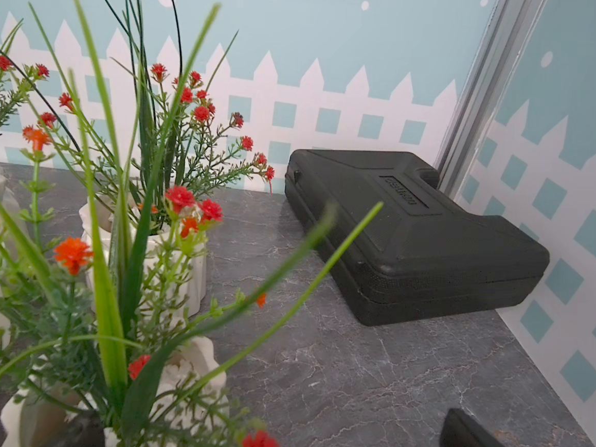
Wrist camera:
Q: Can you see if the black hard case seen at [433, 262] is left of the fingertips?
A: No
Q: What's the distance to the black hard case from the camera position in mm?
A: 277
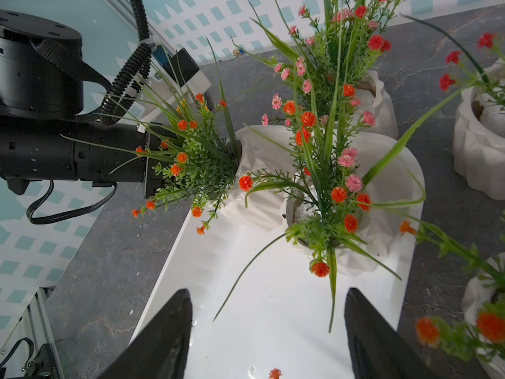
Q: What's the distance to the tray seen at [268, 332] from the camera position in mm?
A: 271
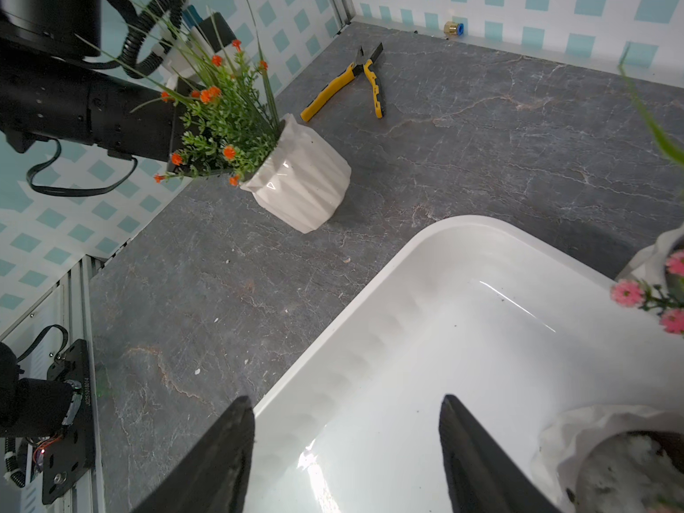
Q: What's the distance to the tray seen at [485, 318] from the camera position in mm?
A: 248
